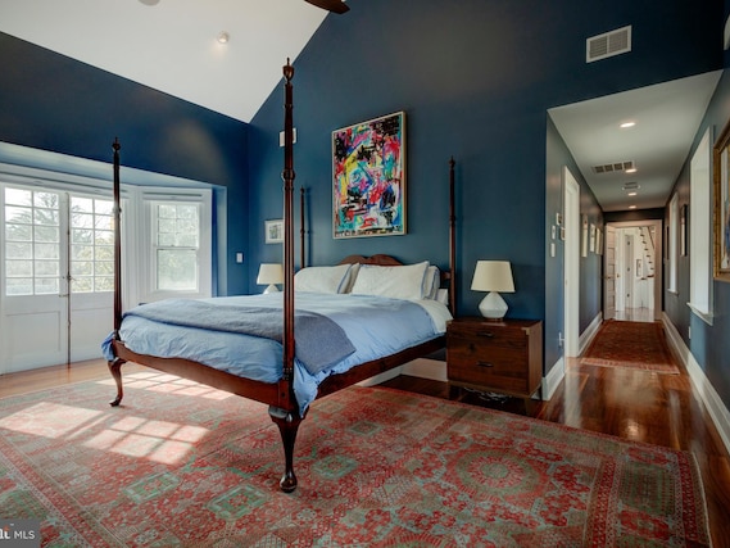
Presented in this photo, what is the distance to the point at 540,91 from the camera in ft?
10.6

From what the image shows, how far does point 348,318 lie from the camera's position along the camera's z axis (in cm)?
242

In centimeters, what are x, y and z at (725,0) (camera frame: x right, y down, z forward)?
(230, -174, 253)

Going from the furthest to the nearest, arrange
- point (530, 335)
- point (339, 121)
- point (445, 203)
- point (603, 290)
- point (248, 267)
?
point (603, 290), point (248, 267), point (339, 121), point (445, 203), point (530, 335)

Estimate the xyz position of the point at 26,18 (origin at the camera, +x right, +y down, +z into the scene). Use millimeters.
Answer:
(-2902, -2186, 3337)

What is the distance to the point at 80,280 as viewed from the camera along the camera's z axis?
4.55 m

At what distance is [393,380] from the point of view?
147 inches

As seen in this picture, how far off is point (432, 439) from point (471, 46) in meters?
3.34

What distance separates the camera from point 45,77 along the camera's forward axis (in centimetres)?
360

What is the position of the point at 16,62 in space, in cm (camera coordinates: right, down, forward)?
(-306, -186, 342)

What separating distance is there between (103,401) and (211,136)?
3.45 metres

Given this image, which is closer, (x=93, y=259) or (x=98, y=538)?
(x=98, y=538)

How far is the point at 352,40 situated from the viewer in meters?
4.43

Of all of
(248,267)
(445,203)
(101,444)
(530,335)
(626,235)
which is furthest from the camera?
(626,235)

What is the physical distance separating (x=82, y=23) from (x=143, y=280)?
276cm

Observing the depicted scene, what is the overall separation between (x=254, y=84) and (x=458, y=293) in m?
3.76

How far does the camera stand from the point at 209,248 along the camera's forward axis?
5.32 m

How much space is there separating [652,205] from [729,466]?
710 centimetres

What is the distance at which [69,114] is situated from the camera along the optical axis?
3.77 meters

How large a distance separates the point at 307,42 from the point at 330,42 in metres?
0.39

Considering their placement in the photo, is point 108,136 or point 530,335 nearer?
point 530,335

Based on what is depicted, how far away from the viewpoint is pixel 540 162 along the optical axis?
3247 mm

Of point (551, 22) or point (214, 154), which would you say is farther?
point (214, 154)
